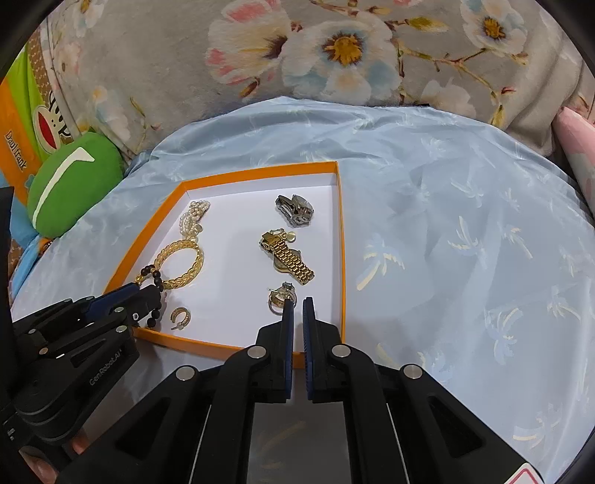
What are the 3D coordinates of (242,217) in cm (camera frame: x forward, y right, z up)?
(24.2, -6.1, 3.5)

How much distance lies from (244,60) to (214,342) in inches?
17.76

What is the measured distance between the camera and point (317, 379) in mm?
69

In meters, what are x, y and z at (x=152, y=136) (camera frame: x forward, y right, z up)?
(0.447, -0.374, 0.290)

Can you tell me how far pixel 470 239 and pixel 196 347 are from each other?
232 millimetres

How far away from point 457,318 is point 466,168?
21.6 centimetres

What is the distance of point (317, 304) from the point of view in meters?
0.157

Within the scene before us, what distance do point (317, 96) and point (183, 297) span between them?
0.410 metres

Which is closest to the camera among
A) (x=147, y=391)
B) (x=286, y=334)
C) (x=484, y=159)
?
(x=286, y=334)

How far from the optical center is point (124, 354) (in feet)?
0.251

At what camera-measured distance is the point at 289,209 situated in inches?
8.82

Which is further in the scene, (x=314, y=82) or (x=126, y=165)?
(x=126, y=165)

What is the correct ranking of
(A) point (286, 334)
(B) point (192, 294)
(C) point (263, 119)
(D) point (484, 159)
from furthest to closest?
(C) point (263, 119), (D) point (484, 159), (B) point (192, 294), (A) point (286, 334)

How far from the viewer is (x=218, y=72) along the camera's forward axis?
33.1cm

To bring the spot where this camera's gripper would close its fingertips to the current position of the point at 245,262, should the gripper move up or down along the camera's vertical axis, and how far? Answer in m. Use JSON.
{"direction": "up", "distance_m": 0.026}

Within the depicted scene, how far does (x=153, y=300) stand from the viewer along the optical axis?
0.485ft

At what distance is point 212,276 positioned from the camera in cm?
18.9

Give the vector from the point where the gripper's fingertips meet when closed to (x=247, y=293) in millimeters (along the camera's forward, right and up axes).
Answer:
(43, -41, 3)

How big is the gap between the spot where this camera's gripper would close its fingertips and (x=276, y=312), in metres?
0.032

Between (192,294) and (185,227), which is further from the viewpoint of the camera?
(185,227)

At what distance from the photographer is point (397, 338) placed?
0.419ft

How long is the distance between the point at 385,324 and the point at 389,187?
163 mm

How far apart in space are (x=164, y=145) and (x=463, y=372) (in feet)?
1.994

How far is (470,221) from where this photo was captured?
0.582 feet

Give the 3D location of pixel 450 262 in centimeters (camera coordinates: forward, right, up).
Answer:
(15.3, 11.9, -0.9)

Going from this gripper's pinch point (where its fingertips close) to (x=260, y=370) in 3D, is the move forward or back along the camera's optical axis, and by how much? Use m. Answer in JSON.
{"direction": "back", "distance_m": 0.057}

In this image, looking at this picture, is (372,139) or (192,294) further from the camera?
(372,139)
